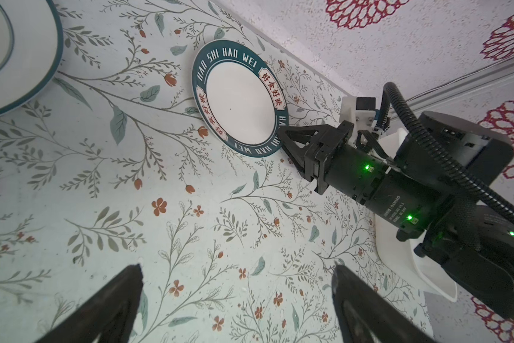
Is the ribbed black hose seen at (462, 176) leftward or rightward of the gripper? right
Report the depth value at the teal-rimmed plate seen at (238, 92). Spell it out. twelve inches
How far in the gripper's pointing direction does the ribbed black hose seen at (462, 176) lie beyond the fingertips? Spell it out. three inches
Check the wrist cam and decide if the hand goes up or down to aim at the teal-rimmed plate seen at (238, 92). up
